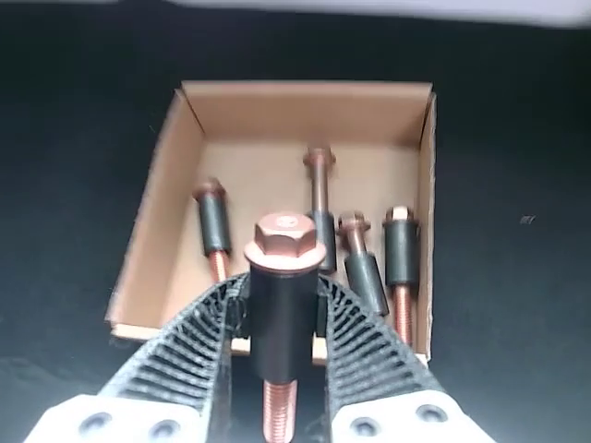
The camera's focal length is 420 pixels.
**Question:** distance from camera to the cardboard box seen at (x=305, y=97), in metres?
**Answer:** It's about 0.251 m away.

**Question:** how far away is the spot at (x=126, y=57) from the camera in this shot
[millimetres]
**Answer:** Roughly 359 mm from the viewpoint.

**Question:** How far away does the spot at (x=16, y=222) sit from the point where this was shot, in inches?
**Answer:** Roughly 12.0 in from the viewpoint.

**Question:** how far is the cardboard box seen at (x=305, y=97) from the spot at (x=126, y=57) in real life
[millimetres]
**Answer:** I get 195 mm.

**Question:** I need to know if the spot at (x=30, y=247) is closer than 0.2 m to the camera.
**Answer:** No

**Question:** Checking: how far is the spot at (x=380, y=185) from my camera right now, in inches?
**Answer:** That's 10.5 in.

